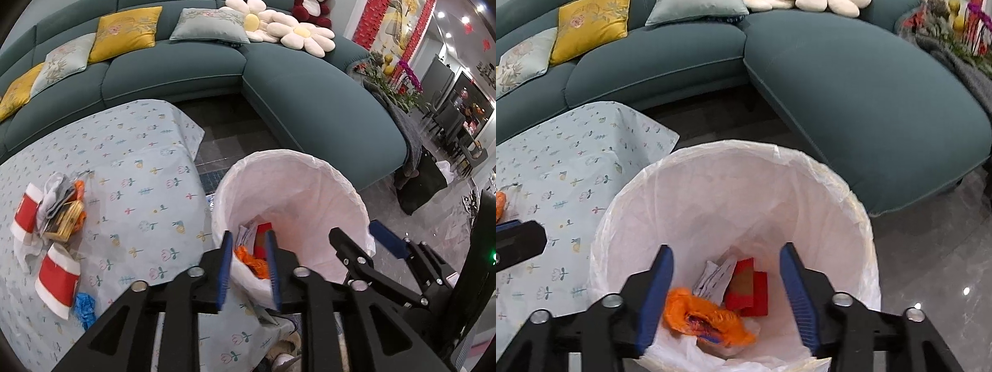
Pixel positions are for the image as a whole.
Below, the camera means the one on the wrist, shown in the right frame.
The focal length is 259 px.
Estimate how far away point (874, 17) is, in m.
0.901
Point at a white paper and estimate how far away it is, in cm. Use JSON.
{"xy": [715, 278], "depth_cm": 40.3}
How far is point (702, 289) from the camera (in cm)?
38.4
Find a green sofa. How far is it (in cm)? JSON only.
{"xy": [849, 82], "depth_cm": 49.6}
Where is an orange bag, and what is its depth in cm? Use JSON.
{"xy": [704, 317], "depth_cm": 32.6}
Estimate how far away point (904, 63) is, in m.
0.553
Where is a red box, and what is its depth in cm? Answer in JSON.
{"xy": [748, 289], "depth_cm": 38.6}
